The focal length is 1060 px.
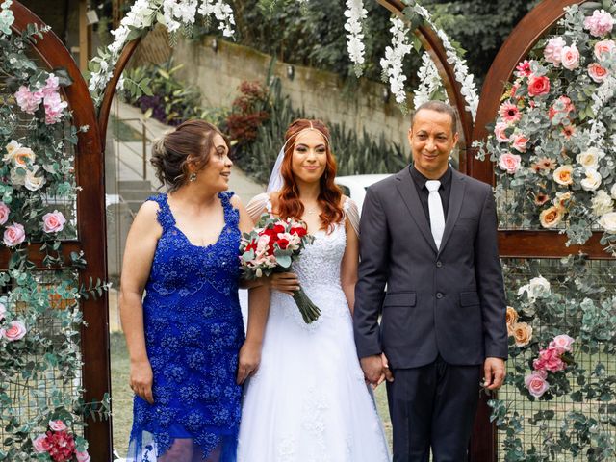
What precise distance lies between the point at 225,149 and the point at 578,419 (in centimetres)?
220

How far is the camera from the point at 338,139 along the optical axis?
16875 millimetres

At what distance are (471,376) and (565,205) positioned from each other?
117 cm

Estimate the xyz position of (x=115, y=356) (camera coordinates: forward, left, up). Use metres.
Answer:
(9.45, 1.73, -1.12)

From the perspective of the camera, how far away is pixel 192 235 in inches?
176

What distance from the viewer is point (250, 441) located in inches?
183

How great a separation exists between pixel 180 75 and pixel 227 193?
17.4 meters

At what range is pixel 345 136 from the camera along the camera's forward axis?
1709 centimetres

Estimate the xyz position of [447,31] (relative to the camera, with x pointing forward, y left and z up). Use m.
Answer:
(13.41, -1.77, 2.54)

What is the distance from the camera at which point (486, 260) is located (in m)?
4.48

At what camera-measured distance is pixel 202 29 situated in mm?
20547

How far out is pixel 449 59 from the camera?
544 centimetres

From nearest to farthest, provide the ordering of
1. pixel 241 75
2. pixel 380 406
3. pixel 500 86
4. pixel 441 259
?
pixel 441 259 < pixel 500 86 < pixel 380 406 < pixel 241 75

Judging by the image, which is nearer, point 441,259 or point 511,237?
point 441,259

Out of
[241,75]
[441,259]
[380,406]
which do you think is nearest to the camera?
[441,259]

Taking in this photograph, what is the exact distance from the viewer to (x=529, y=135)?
5133mm

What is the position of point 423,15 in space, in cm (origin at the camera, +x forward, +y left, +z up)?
(530, -58, 108)

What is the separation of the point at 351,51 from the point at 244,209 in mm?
1223

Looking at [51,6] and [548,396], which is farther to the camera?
[51,6]

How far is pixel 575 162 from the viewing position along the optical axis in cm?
516

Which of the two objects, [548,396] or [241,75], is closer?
[548,396]

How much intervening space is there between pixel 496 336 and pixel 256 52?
617 inches

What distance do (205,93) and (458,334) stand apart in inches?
668
